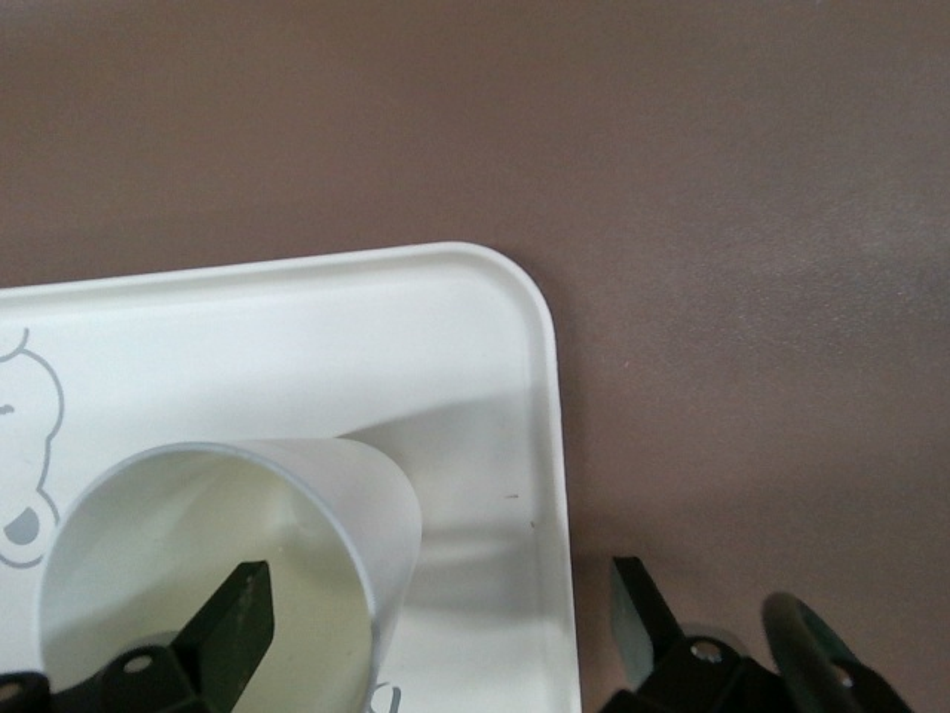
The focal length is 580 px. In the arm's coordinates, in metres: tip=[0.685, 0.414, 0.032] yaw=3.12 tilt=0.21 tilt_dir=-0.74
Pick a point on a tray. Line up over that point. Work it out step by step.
Tray: pixel (413, 352)
Where the gripper would land: (440, 568)
Gap right in the image ≈ -0.015 m
Gap up in the image ≈ 0.063 m
Image right, in the arm's axes = (cos(yaw), sin(yaw)) = (cos(3.12), sin(3.12)) = (-1.000, 0.022)
Image up, in the arm's axes = (-sin(yaw), cos(yaw)) = (-0.022, -1.000)
Move = gap right · image right + gap up · image up = -0.015 · (-1.000, 0.022) + 0.063 · (-0.022, -1.000) = (0.014, -0.063) m
Target = tip + move = (0.685, 0.414) + (0.014, -0.063) = (0.699, 0.351) m
Distance to move = √(0.014² + (-0.063)²) = 0.065 m
Lined up already (within 0.02 m)? 0.065 ≥ 0.02, so no
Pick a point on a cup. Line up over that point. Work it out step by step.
Cup: pixel (156, 534)
Where the gripper would land: (440, 568)
Gap right in the image ≈ -0.075 m
Gap up in the image ≈ 0.013 m
Image right, in the arm's axes = (cos(yaw), sin(yaw)) = (cos(3.12), sin(3.12)) = (-1.000, 0.022)
Image up, in the arm's axes = (-sin(yaw), cos(yaw)) = (-0.022, -1.000)
Move = gap right · image right + gap up · image up = -0.075 · (-1.000, 0.022) + 0.013 · (-0.022, -1.000) = (0.075, -0.015) m
Target = tip + move = (0.685, 0.414) + (0.075, -0.015) = (0.760, 0.399) m
Distance to move = √(0.075² + (-0.015)²) = 0.076 m
Lined up already (within 0.02 m)? 0.076 ≥ 0.02, so no
